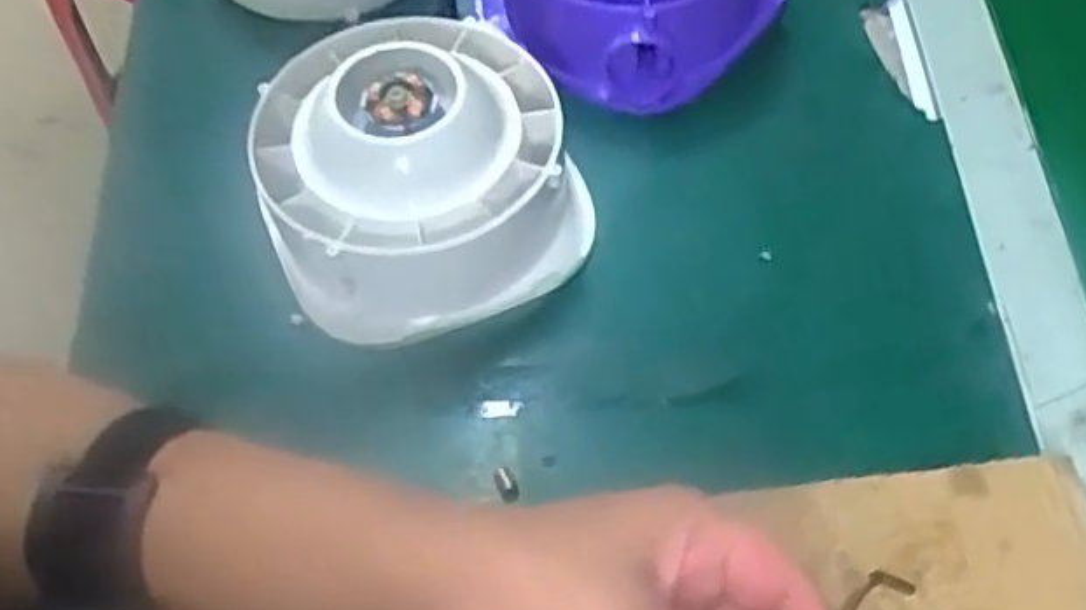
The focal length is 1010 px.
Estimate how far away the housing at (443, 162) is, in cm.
43.5
